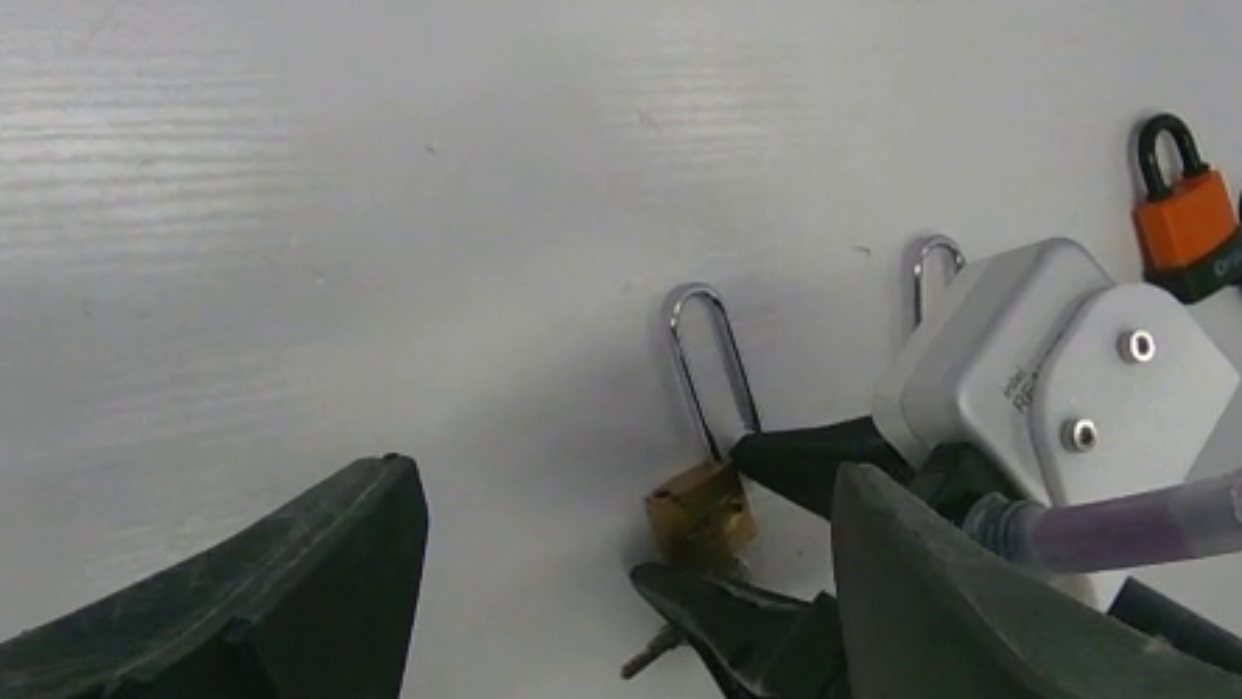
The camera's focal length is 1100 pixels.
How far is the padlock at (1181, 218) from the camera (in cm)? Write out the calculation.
True size ≈ 7.1 cm
Edges: (1142, 128), (1213, 292)
Apparent size = √((1213 - 1142)² + (292 - 128)²) = 179 px
Distance from the camera = focal length · true size / apparent size = 1100 · 7.1 / 179 = 43.6 cm
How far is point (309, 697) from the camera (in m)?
0.10
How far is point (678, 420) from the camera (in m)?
0.33
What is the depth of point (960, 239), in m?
0.39
